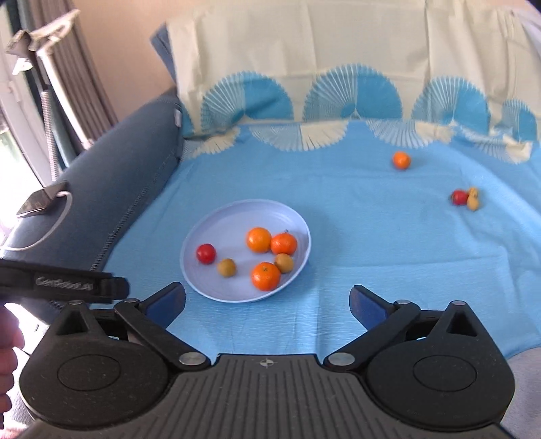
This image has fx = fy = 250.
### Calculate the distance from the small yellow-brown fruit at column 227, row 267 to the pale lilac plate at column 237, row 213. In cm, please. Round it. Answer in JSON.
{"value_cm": 12}

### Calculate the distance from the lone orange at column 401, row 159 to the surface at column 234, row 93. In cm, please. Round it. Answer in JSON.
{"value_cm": 45}

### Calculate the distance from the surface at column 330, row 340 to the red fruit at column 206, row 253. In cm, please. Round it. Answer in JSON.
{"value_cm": 21}

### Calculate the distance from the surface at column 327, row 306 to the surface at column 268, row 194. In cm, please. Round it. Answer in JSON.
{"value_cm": 25}

